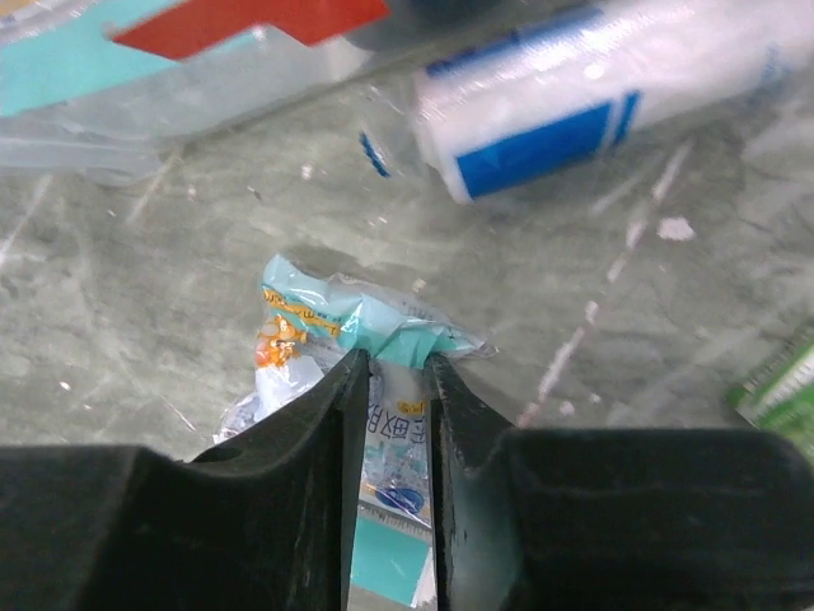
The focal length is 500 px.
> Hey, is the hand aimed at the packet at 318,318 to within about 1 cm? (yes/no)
No
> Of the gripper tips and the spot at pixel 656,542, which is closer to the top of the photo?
The gripper tips
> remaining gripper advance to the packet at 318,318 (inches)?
0.3 in
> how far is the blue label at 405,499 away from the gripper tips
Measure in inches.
1.9 in
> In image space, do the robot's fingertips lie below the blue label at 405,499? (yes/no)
No
